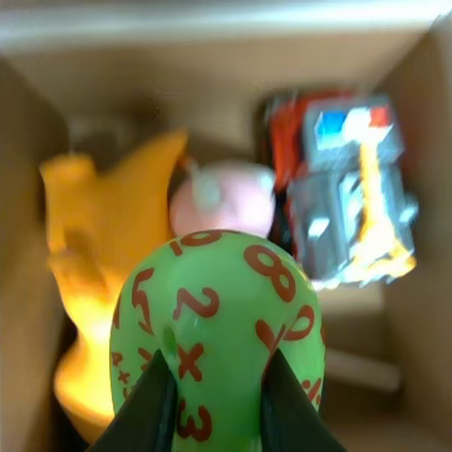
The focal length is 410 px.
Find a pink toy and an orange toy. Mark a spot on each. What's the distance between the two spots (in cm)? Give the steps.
Pink toy: at (222, 200), depth ≈ 19.4 cm
Orange toy: at (108, 207), depth ≈ 19.0 cm
Gap across the image ≈ 5.4 cm
Depth gap = 19.4 − 19.0 = 0.4 cm
Total distance = √(gap across the image² + depth gap²) = √(5.4² + 0.4²) = 5.4 cm
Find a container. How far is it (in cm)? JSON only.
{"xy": [175, 64], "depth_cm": 19.7}
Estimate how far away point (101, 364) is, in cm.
18.2
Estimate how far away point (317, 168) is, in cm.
18.7
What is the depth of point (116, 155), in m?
0.25
